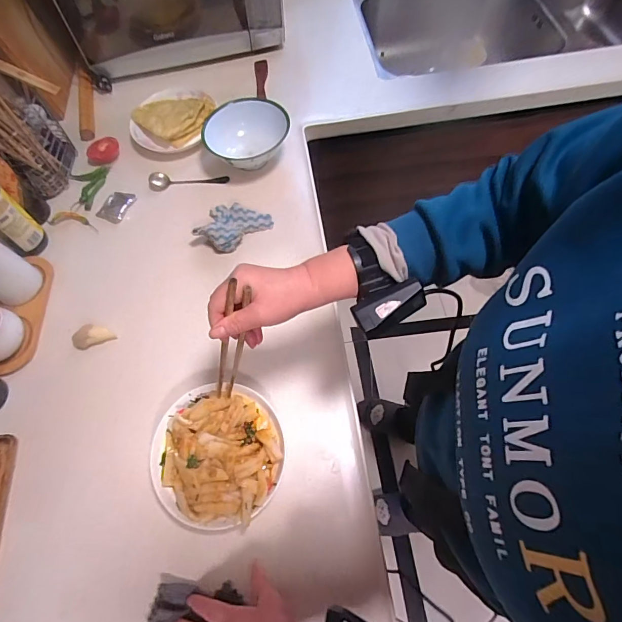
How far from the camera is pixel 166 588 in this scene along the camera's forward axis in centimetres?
46.6

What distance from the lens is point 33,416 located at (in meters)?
0.550

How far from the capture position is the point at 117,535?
0.496 m

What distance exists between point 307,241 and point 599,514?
0.571 m

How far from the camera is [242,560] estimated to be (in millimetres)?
490

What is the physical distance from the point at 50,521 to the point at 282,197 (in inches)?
24.26

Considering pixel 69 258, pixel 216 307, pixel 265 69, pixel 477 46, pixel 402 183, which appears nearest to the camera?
pixel 216 307

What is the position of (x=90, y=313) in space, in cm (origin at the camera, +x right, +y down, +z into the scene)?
(-37.3, 0.4, 62.5)

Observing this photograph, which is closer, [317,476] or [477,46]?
[317,476]

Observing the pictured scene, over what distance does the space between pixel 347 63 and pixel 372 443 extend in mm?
1139

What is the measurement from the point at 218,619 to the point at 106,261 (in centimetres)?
55.4

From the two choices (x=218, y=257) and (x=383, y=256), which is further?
(x=218, y=257)

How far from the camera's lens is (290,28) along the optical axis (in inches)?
36.58

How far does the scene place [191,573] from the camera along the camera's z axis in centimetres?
48.1

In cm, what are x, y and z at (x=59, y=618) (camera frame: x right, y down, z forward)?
(-30.5, 36.9, 45.6)

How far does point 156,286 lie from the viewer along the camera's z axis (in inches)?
26.05

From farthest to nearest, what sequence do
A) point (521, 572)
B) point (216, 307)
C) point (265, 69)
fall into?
point (265, 69) → point (216, 307) → point (521, 572)

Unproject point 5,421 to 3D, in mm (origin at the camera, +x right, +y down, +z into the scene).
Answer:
(-457, 164, 546)

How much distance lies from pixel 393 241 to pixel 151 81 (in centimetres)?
83.2

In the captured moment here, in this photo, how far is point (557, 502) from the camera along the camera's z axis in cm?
21.9

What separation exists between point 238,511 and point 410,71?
1313 millimetres

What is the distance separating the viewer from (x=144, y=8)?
1.014m
